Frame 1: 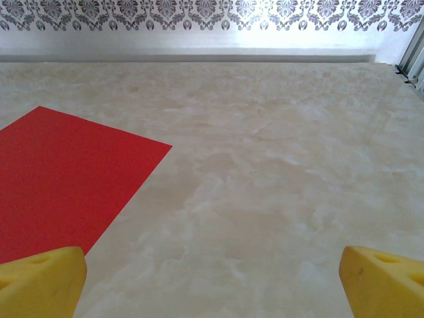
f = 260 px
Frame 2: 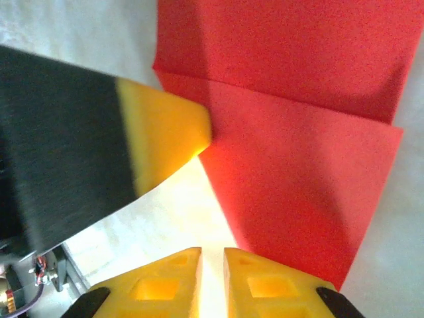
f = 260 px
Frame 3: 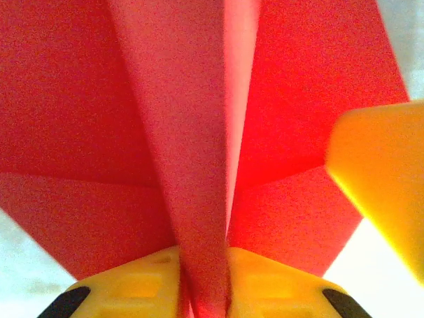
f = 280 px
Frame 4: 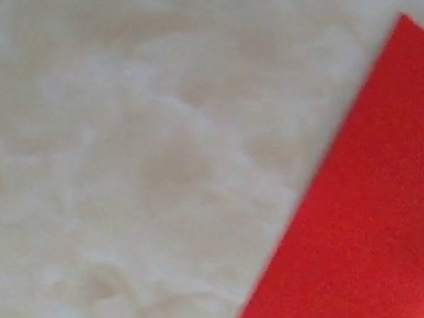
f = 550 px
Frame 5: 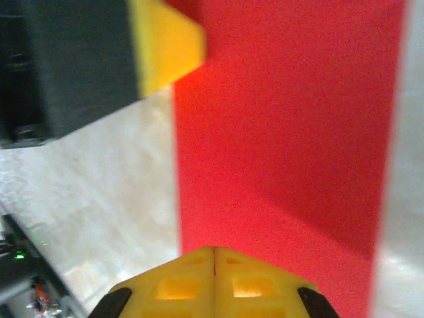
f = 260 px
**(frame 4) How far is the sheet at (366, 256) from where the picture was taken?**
around 0.253 m

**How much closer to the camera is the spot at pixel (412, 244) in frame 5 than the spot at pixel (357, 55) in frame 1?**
0.341 m

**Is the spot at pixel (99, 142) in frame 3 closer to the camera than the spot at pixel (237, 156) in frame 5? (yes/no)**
yes

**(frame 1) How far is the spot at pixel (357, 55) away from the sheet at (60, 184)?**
around 0.471 m

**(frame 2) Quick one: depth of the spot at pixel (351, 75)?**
around 0.069 m

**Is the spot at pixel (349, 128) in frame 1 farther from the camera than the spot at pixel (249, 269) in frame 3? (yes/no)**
yes

